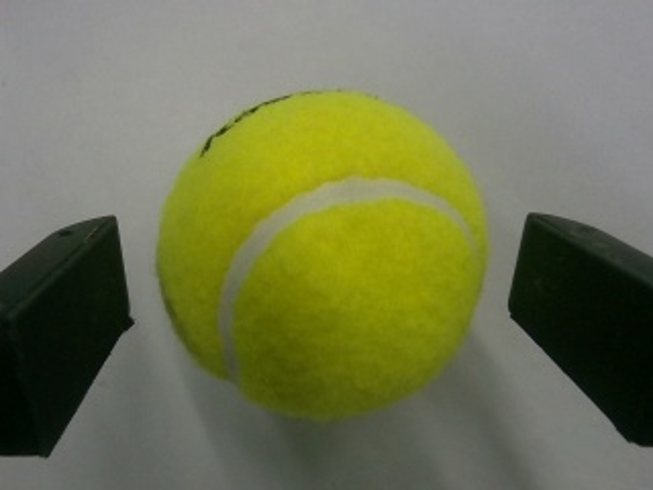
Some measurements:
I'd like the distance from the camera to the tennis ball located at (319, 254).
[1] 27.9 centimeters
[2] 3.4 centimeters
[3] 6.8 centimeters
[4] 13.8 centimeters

3

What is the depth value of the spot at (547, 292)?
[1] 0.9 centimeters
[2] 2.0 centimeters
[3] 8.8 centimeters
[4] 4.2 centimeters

3

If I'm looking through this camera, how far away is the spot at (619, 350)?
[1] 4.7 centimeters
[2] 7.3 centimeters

2

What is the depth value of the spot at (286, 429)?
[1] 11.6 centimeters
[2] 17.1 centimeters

1

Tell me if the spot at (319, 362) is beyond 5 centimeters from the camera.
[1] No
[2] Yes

2

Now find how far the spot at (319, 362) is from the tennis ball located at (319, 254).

1.8 centimeters

